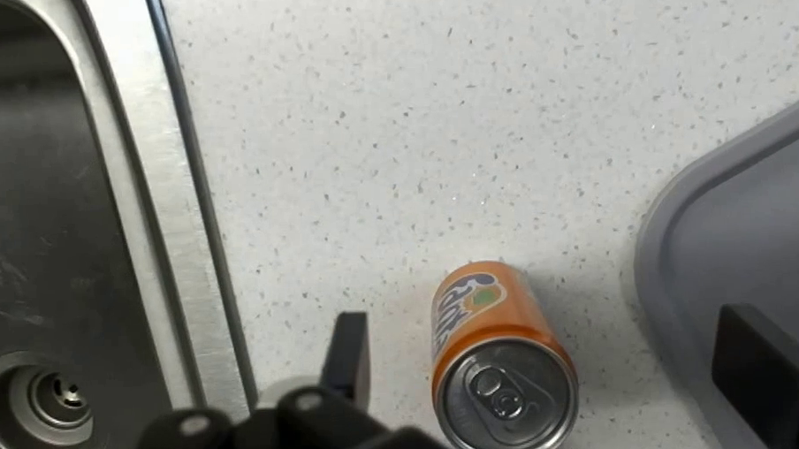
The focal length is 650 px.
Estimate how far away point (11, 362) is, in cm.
49.3
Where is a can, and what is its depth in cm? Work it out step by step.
Location: (504, 376)
Edges: (433, 364), (572, 364)
Size in the image = 572 − 433 = 139 px
Real size ≈ 5.3 cm
Distance from the camera = focal length × real size / size in the image = 650 × 5.3 / 139 = 24.8 cm
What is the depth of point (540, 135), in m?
0.32
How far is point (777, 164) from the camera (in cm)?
32.3
